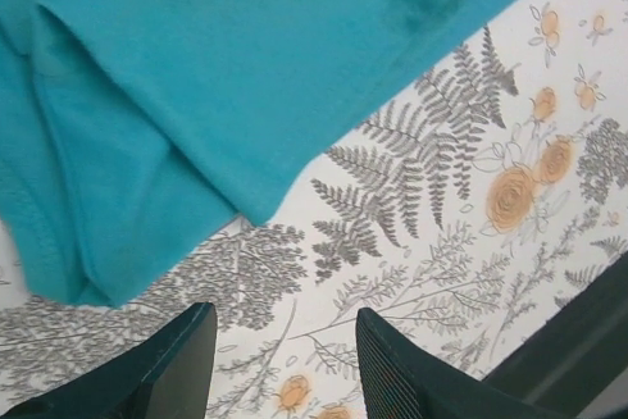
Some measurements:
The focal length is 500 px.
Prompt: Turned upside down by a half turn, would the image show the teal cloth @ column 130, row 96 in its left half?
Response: No.

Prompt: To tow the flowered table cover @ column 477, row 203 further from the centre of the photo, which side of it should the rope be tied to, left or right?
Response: Right.

